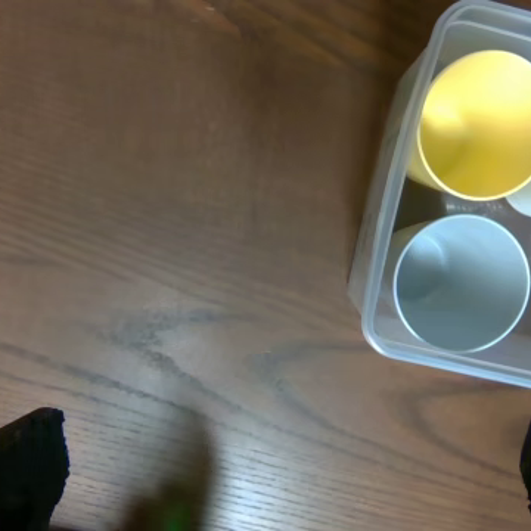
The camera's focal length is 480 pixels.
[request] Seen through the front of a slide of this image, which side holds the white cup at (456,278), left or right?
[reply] Right
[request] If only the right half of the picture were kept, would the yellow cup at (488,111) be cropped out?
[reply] No
